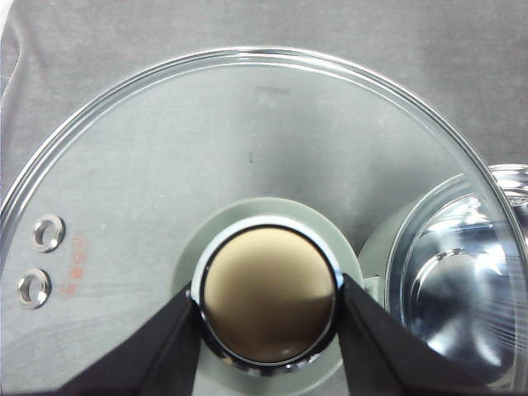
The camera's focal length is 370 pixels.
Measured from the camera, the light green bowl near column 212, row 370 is 121 millimeters away.
